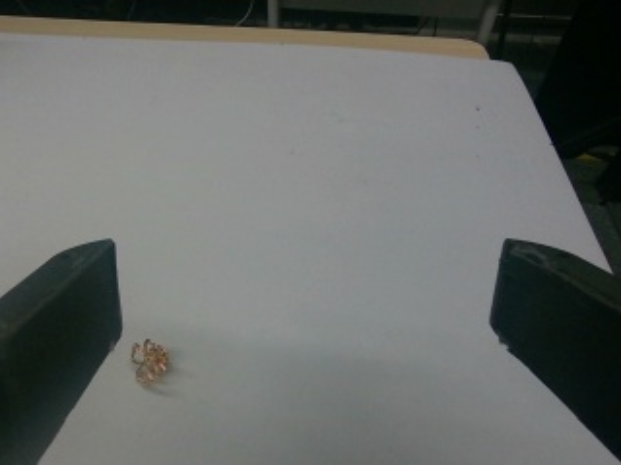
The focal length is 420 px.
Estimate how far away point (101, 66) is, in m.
0.372
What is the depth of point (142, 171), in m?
0.266
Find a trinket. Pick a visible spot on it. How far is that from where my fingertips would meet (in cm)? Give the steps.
Where the fingertips would meet: at (298, 256), depth ≈ 11.2 cm
Trinket: at (150, 361), depth ≈ 17.0 cm
Forward = object depth - fingertip depth = 17.0 - 11.2 = 5.8 cm
Right of the fingertips ≈ -5.5 cm
Down from the fingertips ≈ 4.6 cm
Distance = sqrt(forward^2 + right^2 + down^2) = sqrt(5.8^2 + (-5.5)^2 + 4.6^2) = 9.2 cm
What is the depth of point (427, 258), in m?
0.214
